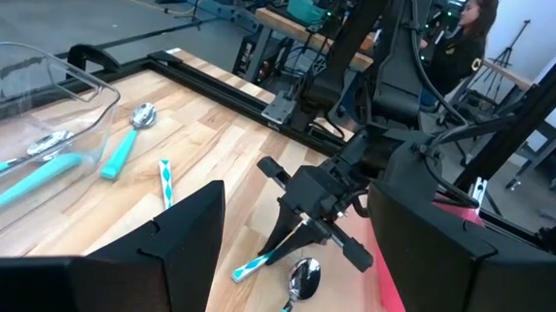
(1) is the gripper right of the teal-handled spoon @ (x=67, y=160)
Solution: Yes.
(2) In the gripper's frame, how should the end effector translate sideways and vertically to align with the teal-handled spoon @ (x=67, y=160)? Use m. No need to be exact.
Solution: The gripper should go 0.27 m to the left and 0.10 m down.
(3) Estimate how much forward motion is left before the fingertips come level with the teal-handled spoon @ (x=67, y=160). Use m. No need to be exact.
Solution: Looks like 0.27 m.
